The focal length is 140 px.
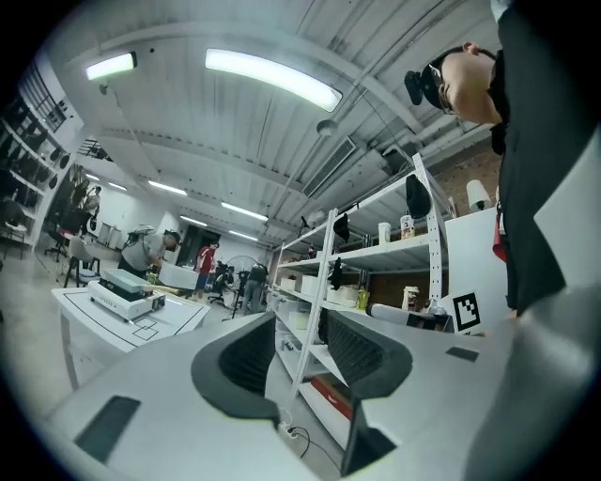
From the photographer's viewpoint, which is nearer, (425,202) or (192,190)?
(425,202)

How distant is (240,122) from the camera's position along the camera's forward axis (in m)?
1.516

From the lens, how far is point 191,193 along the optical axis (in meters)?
3.538

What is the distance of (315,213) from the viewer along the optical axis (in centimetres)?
213.6

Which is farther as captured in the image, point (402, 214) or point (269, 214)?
point (269, 214)

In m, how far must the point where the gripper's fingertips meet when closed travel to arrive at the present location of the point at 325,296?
1.319

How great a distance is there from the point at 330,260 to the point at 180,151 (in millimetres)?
3007

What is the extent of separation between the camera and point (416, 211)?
25.30 inches

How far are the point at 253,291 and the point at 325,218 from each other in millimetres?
2744

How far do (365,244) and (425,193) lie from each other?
1.165 meters

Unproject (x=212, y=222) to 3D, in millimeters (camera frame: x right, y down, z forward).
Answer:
(-3274, -693, 4810)

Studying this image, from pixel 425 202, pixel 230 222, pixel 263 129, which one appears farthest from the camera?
pixel 230 222

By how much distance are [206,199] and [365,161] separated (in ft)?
13.987

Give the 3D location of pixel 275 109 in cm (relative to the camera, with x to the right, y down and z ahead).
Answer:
(-28.9, -155.8, 131.1)

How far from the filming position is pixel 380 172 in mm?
1533

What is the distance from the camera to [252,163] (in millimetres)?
2258

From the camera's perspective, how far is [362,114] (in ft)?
3.852

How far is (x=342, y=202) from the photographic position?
7.689ft

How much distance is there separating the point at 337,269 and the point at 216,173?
3.147 metres

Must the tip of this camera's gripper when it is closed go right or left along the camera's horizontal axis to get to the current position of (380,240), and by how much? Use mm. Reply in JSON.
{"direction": "right", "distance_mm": 561}

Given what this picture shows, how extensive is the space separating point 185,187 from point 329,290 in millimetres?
4701

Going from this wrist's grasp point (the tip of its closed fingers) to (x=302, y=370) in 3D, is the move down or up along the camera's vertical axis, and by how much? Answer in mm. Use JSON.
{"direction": "down", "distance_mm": 1209}

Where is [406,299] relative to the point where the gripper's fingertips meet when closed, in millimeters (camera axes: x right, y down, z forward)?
(615, 291, 573)

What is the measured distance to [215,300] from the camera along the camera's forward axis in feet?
11.790

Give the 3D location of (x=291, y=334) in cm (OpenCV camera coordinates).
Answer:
(-11.2, 126.1, 168.7)

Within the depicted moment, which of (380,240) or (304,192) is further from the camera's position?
(304,192)

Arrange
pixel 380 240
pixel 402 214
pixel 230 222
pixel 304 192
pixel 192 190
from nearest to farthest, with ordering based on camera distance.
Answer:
pixel 380 240
pixel 402 214
pixel 304 192
pixel 192 190
pixel 230 222
